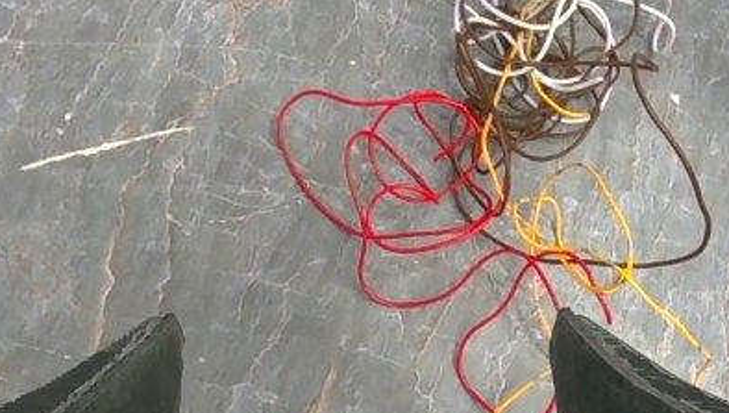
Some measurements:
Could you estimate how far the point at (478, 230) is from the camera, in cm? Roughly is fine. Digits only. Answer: 34
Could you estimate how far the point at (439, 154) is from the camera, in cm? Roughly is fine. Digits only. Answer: 35
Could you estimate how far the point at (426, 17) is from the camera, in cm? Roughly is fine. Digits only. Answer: 36
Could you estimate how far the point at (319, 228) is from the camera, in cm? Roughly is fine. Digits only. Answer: 33
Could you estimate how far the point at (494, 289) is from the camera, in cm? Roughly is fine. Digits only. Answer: 33
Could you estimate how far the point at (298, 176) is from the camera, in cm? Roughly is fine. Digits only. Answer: 34
